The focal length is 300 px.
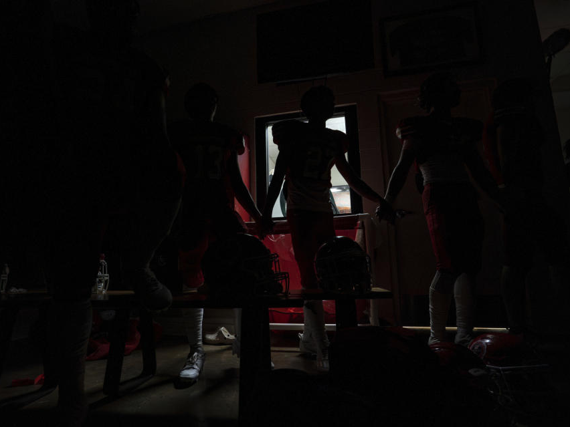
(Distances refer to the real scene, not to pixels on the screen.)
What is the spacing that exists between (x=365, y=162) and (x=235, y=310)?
2177 mm

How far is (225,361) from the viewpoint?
227cm

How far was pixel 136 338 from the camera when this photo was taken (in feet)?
8.83

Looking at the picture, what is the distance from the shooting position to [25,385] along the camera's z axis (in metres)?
1.81

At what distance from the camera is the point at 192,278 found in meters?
2.02

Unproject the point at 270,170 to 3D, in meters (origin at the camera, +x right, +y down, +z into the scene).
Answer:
(-0.23, -0.68, 4.76)

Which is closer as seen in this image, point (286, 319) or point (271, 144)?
point (286, 319)

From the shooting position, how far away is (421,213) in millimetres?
3254

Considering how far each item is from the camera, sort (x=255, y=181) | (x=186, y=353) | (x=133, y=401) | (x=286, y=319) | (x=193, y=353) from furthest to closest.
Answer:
1. (x=255, y=181)
2. (x=286, y=319)
3. (x=186, y=353)
4. (x=193, y=353)
5. (x=133, y=401)

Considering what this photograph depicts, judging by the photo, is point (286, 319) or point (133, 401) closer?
point (133, 401)

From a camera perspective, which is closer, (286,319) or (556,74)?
(286,319)

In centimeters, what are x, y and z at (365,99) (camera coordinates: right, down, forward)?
(92, -131, 352)

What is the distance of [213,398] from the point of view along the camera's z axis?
1552 millimetres

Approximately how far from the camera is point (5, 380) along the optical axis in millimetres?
1913

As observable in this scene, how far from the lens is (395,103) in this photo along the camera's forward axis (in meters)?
3.50

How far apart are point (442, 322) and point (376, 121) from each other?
2.25 metres

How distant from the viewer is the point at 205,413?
4.52 ft

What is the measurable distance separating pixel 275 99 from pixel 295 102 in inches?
10.4

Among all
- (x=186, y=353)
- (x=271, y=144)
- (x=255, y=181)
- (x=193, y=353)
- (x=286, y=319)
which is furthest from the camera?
(x=271, y=144)

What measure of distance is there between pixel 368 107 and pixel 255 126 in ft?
4.45

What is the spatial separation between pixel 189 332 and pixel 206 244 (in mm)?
659

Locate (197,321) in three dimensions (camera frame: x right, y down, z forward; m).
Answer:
(-0.60, 0.74, 2.07)

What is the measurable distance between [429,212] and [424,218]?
4.23 feet
